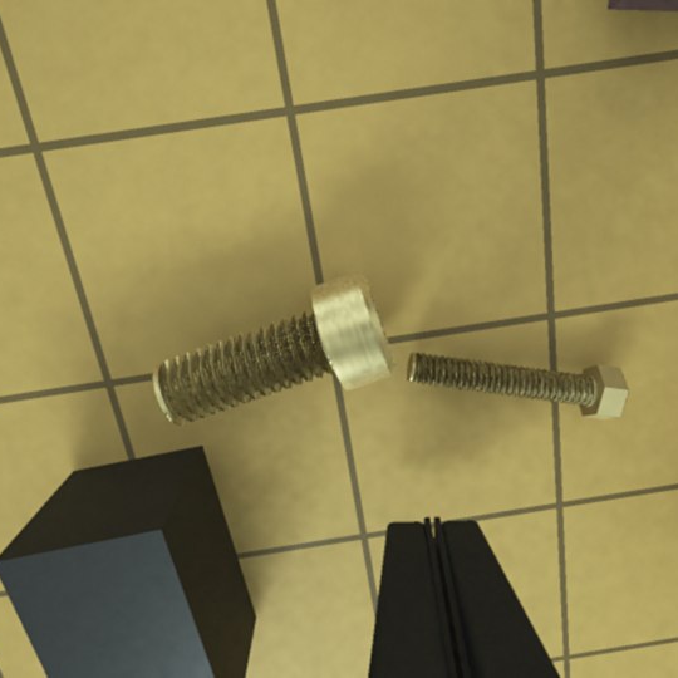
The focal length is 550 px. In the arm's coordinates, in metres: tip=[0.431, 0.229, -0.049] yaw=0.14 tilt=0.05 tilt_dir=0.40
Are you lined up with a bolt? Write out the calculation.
Bolt: pixel (585, 391)
Where the gripper would land: (421, 509)
Gap right in the picture: about 0.030 m
Gap up in the picture: about 0.029 m
Picture right, in the arm's axes = (cos(yaw), sin(yaw)) = (cos(0.14), sin(0.14)) = (0.990, 0.140)
Picture up, in the arm's axes = (-sin(yaw), cos(yaw)) = (-0.140, 0.990)
Move = gap right * picture right + gap up * picture up = 0.030 * (0.990, 0.140) + 0.029 * (-0.140, 0.990) = (0.026, 0.033) m
New position = tip + move = (0.431, 0.229) + (0.026, 0.033) = (0.457, 0.262) m
Distance to move = sqrt(0.026^2 + 0.033^2) = 0.042 m
Lined up (within 0.02 m)? 0.042 >= 0.02, so no
